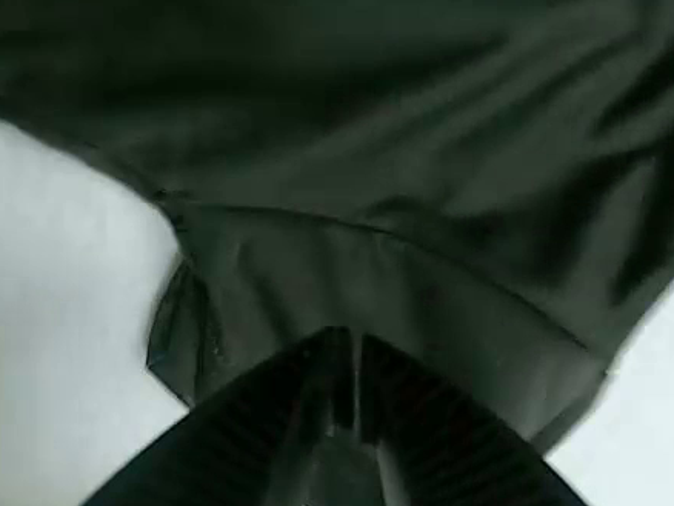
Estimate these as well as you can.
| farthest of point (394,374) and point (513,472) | Point (394,374) |
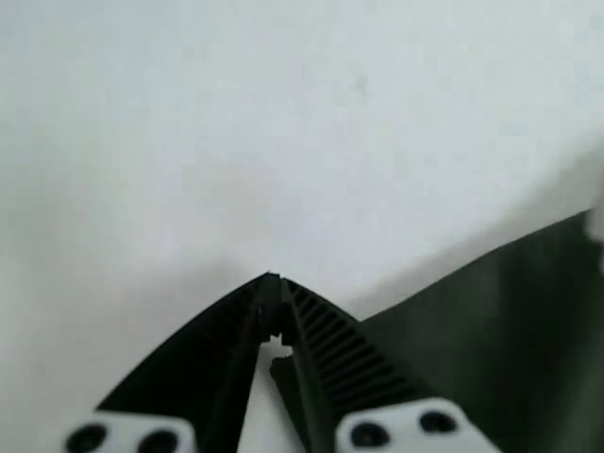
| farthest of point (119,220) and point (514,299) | Point (119,220) |
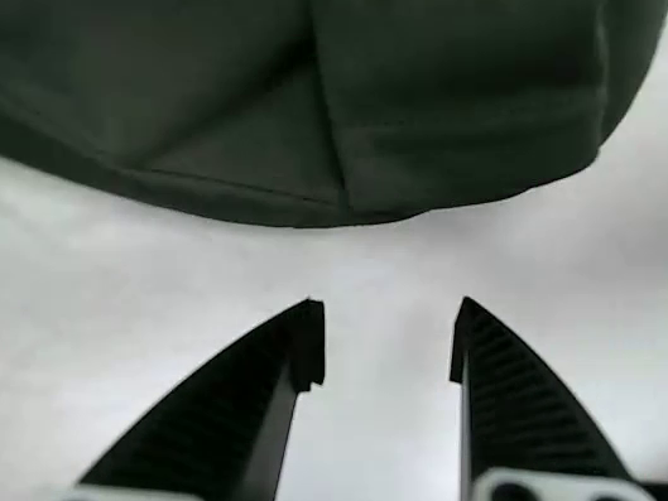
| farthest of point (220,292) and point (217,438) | Point (220,292) |
